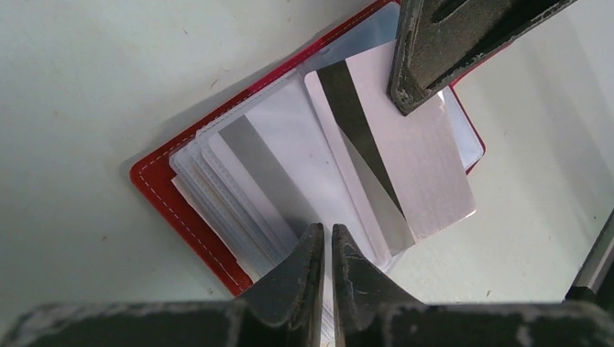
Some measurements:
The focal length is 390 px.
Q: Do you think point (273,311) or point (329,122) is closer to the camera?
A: point (273,311)
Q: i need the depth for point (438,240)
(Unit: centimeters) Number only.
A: 20.5
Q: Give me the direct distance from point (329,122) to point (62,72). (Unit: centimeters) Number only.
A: 9.6
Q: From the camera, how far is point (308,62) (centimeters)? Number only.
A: 17.1
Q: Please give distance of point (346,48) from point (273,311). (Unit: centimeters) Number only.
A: 13.9
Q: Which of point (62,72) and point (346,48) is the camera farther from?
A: point (346,48)
